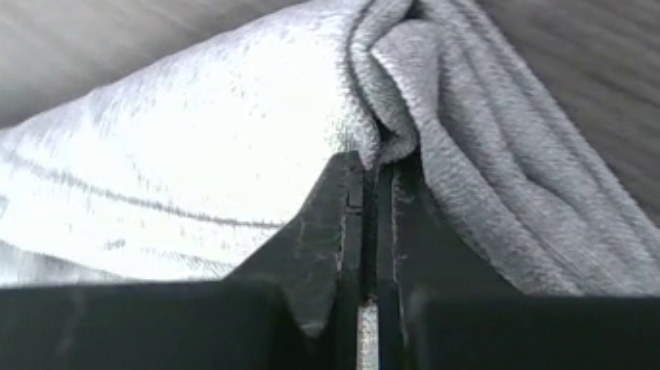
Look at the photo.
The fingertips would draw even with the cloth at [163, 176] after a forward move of 24 millimetres.
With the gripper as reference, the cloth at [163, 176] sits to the left.
